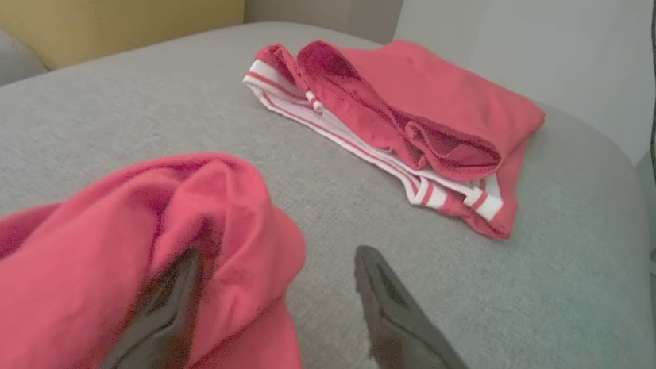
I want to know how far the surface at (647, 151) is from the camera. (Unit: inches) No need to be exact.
The surface at (647, 151) sits about 28 in away.
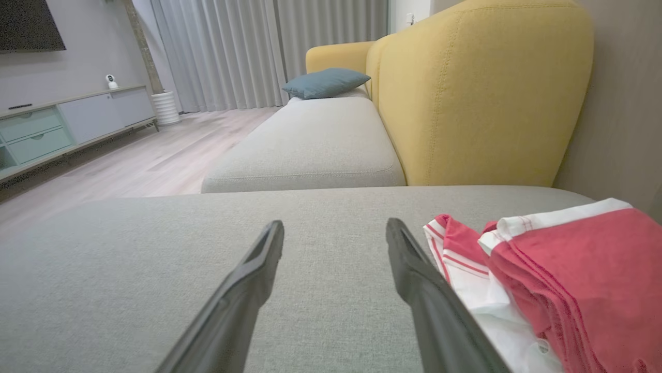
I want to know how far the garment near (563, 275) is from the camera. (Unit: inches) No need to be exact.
The garment near (563, 275) sits about 6 in away.
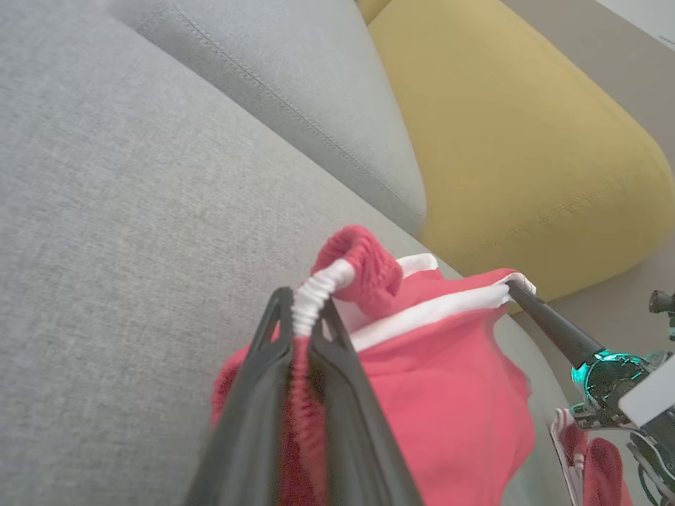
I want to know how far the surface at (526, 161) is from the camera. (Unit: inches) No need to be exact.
The surface at (526, 161) sits about 25 in away.
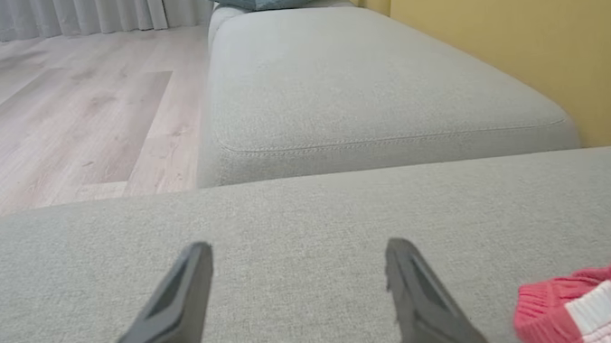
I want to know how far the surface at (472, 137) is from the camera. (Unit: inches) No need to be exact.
The surface at (472, 137) sits about 24 in away.
